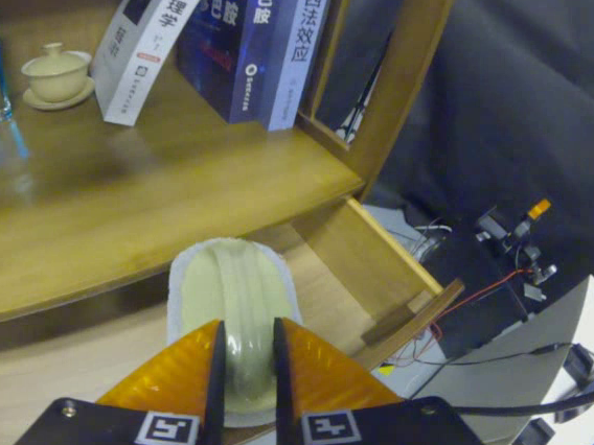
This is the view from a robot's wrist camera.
Query: Depth to the open wooden drawer at column 37, row 380, please. I need it in m. Answer in JSON.
Result: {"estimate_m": 0.216}
Query: From the camera, how far is the saucer at column 45, row 106? I need it in m. Answer in JSON.
Result: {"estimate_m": 0.280}
Query: Pixel column 462, row 131 vs pixel column 40, row 223: is the first one farther from the camera? Answer in JSON.
Result: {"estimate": true}
Query: the camera and the wooden side panel at column 413, row 27 less than 0.1 meters apart? Answer in JSON.
Result: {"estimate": false}
Query: I want to know how far pixel column 406, row 39 is from the camera. I need it in m. Answer in JSON.
Result: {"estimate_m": 0.236}
Query: hey which is further back, pixel column 511, row 93 or pixel column 391, row 130
Answer in JSON.
Result: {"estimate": "pixel column 511, row 93"}
Query: Pixel column 369, row 4 — depth? I need it in m. Answer in JSON.
Result: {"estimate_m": 0.663}
Query: What's the distance from my viewpoint to pixel column 31, row 22? I need it in m. Answer in JSON.
Result: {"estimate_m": 0.254}
